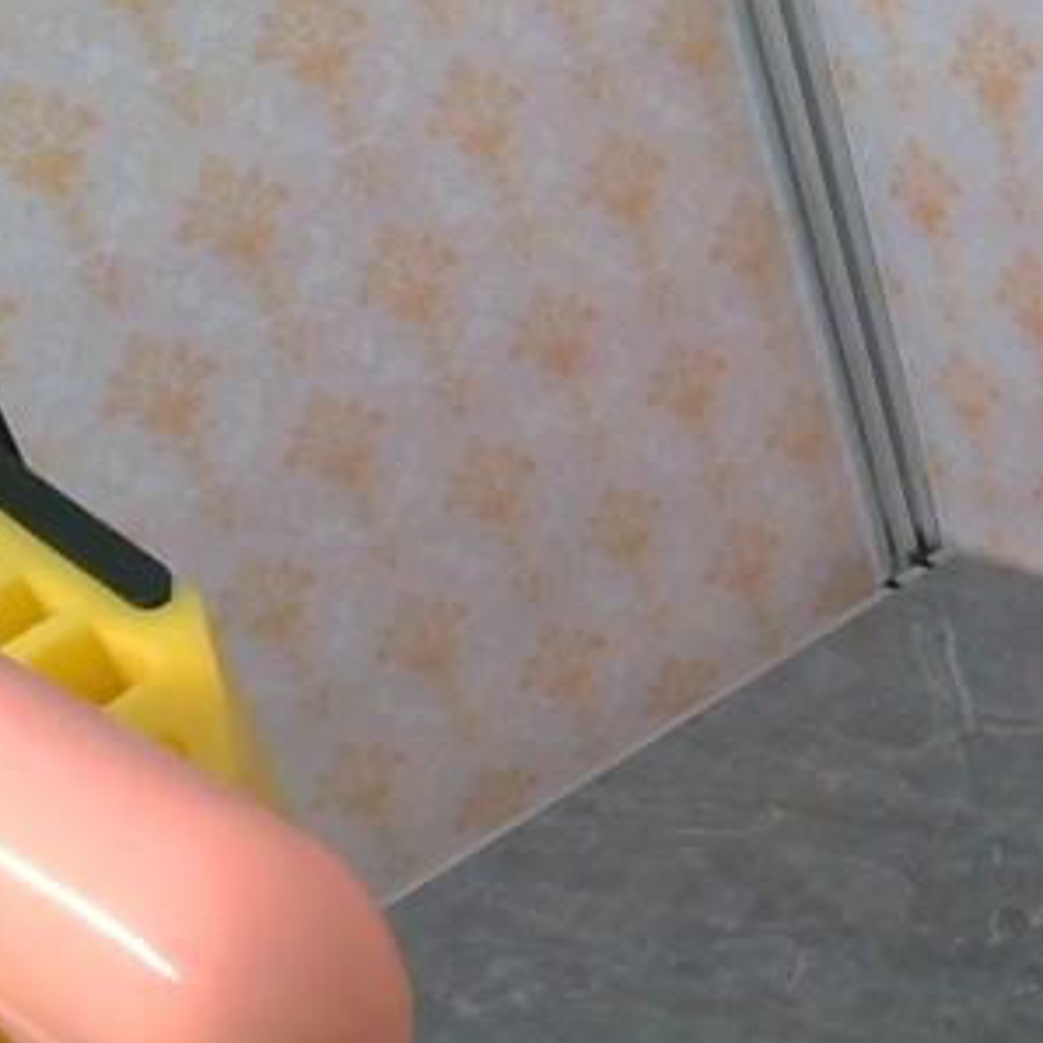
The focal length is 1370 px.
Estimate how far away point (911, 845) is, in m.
0.644
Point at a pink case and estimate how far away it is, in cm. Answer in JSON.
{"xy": [194, 974], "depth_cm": 9.5}
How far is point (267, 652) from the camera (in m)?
0.757
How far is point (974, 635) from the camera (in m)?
0.786
